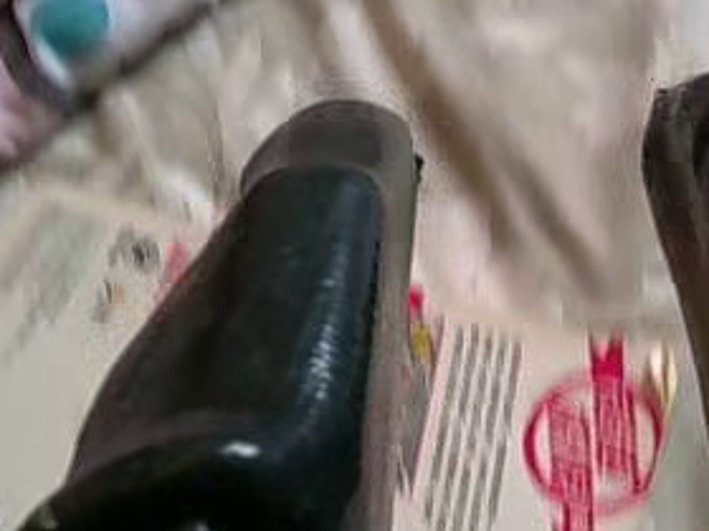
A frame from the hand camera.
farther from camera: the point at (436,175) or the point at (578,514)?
The point at (436,175).
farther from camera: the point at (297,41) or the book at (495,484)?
The point at (297,41).
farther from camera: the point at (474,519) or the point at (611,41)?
The point at (611,41).
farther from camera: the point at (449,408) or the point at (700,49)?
The point at (700,49).
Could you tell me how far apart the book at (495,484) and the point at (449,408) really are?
1.0 inches.
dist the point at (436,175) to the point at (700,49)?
4.1 inches.
